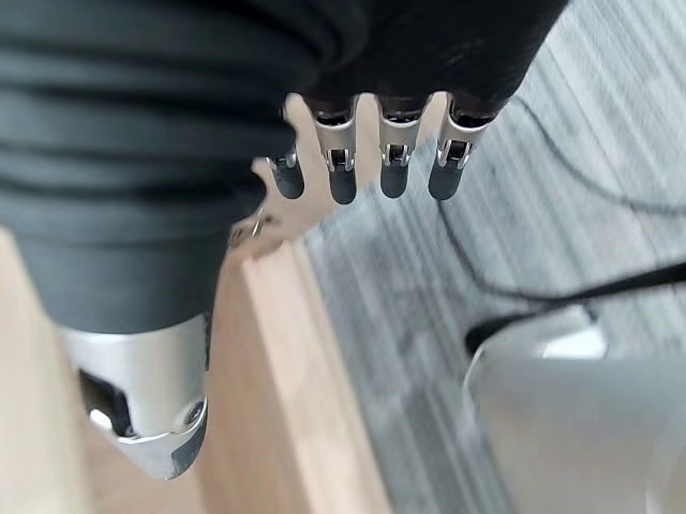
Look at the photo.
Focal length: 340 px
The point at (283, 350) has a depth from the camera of sixty-two centimetres.
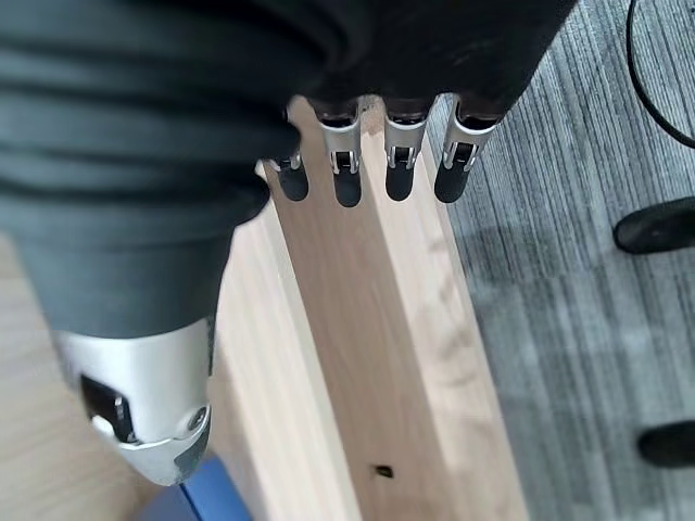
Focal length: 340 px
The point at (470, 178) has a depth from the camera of sixty-one centimetres.
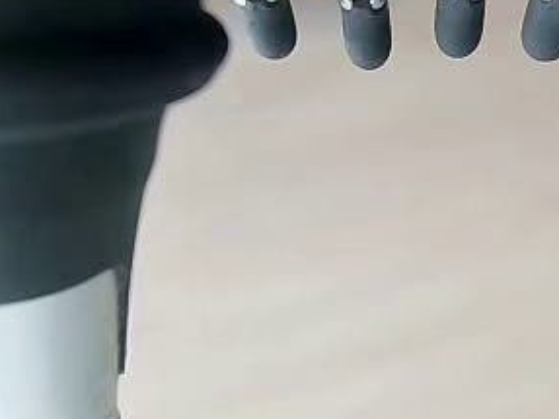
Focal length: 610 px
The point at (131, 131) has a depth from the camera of six centimetres.
